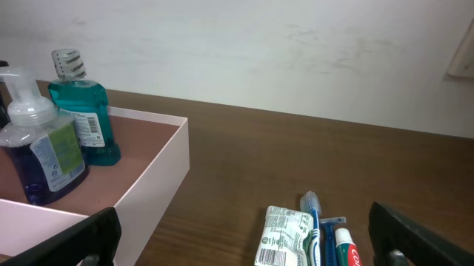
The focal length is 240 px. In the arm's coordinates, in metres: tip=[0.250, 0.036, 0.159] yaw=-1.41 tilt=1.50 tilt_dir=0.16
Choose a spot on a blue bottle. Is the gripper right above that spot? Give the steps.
Blue bottle: pixel (78, 93)
Going straight down, the gripper lands: below the image
Offset right in the image ≈ -0.203 m
Offset up in the image ≈ 0.228 m
Image right, in the arm's axes = (cos(yaw), sin(yaw)) = (cos(-1.41), sin(-1.41)) = (0.160, -0.987)
Image up, in the arm's axes = (-sin(yaw), cos(yaw)) = (0.987, 0.160)
Move = offset right × image right + offset up × image up = -0.203 × (0.160, -0.987) + 0.228 × (0.987, 0.160) = (0.193, 0.237) m
Target = tip + move = (0.250, 0.036) + (0.193, 0.237) = (0.443, 0.273) m
Distance to move = √(0.193² + 0.237²) = 0.306 m
Lined up (within 0.02 m)? 0.306 ≥ 0.02, so no
